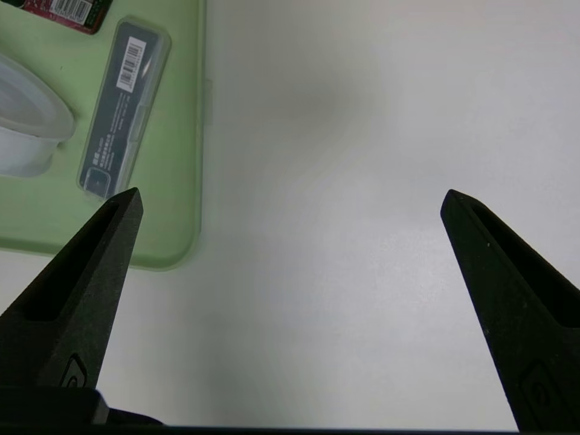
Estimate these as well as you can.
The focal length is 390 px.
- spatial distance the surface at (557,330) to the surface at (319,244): 21 cm
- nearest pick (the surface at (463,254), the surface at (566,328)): The surface at (566,328)
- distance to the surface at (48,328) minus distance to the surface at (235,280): -23 cm
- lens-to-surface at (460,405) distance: 29 cm
